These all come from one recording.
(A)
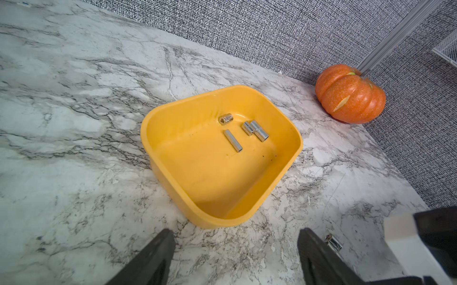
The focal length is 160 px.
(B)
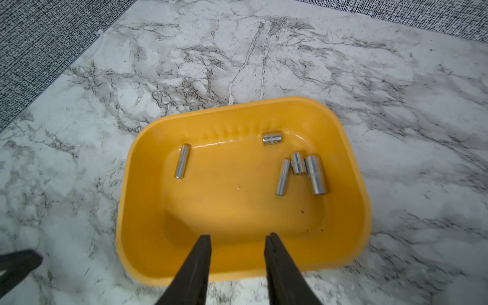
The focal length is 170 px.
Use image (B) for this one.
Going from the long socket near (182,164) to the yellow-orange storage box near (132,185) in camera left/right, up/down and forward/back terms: 4 cm left, 2 cm down and 5 cm back.
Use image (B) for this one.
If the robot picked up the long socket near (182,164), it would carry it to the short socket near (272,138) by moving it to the right in the frame.
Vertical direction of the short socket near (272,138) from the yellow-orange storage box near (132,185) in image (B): up
